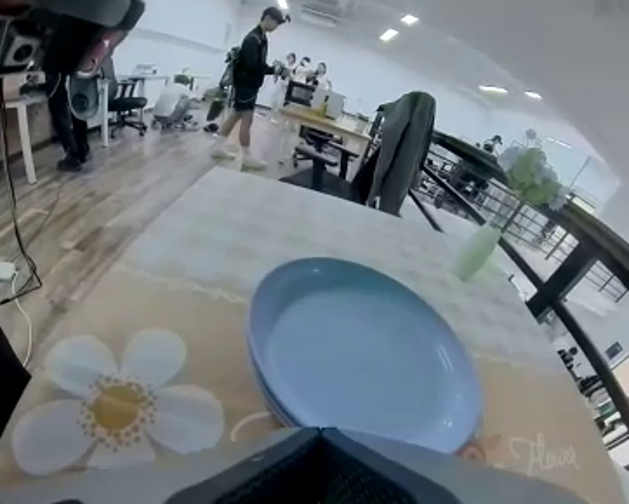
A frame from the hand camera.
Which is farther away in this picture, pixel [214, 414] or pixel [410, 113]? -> pixel [410, 113]
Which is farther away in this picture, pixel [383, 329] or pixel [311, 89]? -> pixel [311, 89]
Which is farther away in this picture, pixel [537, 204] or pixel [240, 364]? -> pixel [537, 204]
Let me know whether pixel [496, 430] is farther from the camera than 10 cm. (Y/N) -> Y
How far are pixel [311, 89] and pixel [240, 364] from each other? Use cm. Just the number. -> 311.6
